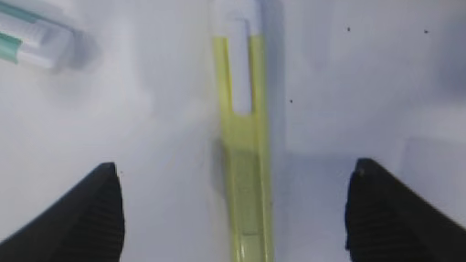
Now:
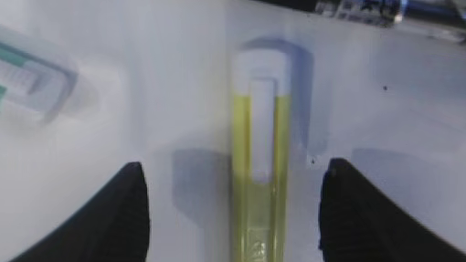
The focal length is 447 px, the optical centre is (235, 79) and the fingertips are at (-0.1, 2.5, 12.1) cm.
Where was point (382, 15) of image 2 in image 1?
out of view
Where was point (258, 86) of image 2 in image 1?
[232, 26]
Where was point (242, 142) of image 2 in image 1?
[223, 78]
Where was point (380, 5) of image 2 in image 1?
out of view
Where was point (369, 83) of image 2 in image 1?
[333, 25]
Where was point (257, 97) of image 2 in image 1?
[232, 36]
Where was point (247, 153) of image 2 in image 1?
[228, 88]
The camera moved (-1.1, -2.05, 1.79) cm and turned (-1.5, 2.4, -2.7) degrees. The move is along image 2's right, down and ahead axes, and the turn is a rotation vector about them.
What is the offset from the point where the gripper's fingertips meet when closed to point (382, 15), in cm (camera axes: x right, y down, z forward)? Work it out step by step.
Match in image 1: out of view, so can't triangulate
Depth by eye ≈ 10.7 cm
Right of the camera = (x - centre x) * depth / focal length = (382 - 235) * 10.7 / 447 = 3.5 cm
Down from the camera = (y - centre y) * depth / focal length = (15 - 79) * 10.7 / 447 = -1.5 cm
From the fingertips = (right, down, depth) - fingertips = (3.5, -1.5, 10.7) - (-0.1, 2.5, 12.1) = (3.6, -4.0, -1.4) cm
If I closed now, would that point be between the fingertips? no
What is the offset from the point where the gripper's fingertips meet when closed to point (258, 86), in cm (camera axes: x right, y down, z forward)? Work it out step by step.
Match in image 1: (232, 26)
Lens distortion: small
With the camera's turn undone = (232, 26) rotated by (1.5, -2.4, 2.7) degrees = (216, 14)
Disparity in y = 14 - 86 = -72 px
Pixels from centre = 14 - 79 = -65 px
Depth = (focal length * move down - pixels from centre * move ahead) / disparity = (447 * (-2.05) - (-65) * 1.79) / (-72) = (-916.35 - (-116.35)) / (-72) = -800 / (-72) = 11.1 cm
Right of the camera = (x - centre x) * depth / focal length = (258 - 235) * 11.1 / 447 = 0.6 cm
Down from the camera = (y - centre y) * depth / focal length = (86 - 79) * 11.1 / 447 = 0.2 cm
From the fingertips = (right, down, depth) - fingertips = (0.6, 0.2, 11.1) - (-0.1, 2.5, 12.1) = (0.7, -2.3, -1.0) cm
If I closed now, would that point be between the fingertips? no
